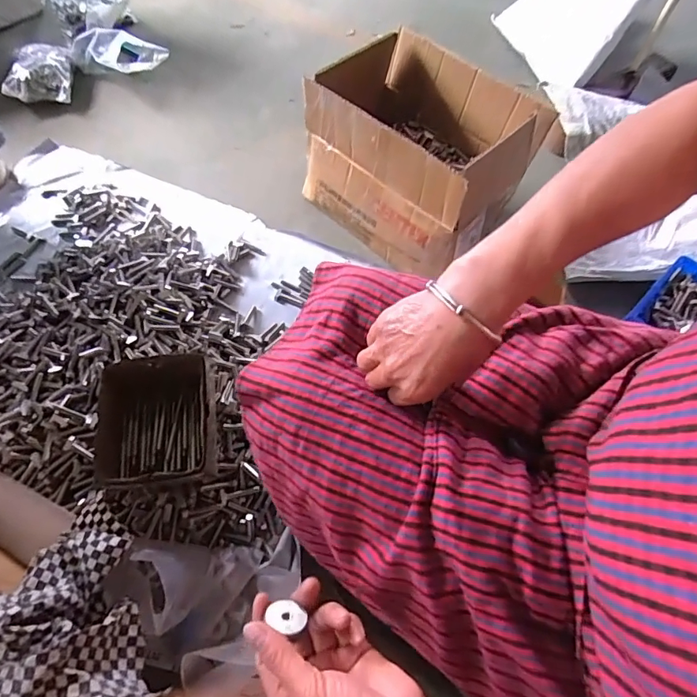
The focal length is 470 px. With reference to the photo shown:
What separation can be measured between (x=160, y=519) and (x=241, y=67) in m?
1.231

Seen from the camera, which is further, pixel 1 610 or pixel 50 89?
pixel 50 89

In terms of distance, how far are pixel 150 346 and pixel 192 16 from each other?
108.0cm

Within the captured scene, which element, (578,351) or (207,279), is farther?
(207,279)

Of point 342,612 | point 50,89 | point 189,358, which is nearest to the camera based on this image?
point 342,612

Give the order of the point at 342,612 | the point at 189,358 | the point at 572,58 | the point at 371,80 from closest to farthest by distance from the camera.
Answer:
1. the point at 342,612
2. the point at 189,358
3. the point at 371,80
4. the point at 572,58

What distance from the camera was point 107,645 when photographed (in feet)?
1.561

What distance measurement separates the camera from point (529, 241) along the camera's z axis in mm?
322

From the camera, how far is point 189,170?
992mm

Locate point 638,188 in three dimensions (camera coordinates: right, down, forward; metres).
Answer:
(0.191, -0.106, 0.313)

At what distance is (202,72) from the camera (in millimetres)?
1256

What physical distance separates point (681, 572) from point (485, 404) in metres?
0.210

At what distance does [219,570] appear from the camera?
591 millimetres

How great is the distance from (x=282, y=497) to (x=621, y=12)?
1328 mm

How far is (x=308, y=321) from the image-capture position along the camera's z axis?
0.447 metres

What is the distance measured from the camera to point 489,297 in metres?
0.320

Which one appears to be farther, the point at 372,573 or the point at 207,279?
the point at 207,279

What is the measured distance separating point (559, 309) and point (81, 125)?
1.099 metres

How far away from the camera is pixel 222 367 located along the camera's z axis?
0.727 metres

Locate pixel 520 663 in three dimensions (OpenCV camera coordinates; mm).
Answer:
(117, 213, 330)

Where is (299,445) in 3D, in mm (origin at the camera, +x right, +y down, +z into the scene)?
(-41, 80, 392)

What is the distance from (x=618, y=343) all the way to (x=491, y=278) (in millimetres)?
187

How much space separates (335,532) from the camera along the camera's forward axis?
1.270 ft
